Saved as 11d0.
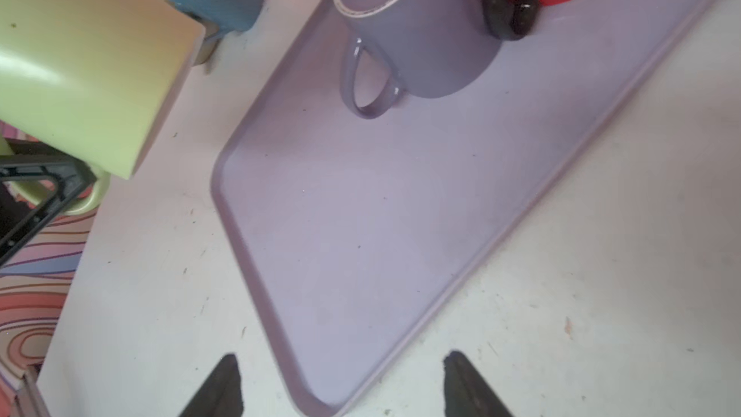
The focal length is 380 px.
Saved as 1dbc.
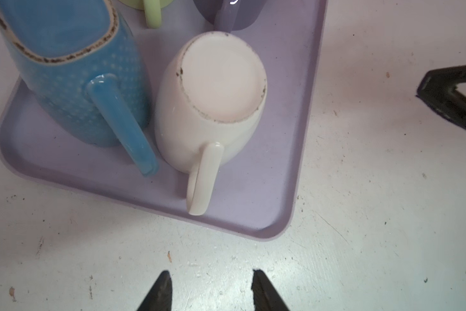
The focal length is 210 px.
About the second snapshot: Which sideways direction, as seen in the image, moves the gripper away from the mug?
right
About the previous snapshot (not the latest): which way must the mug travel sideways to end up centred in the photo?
right
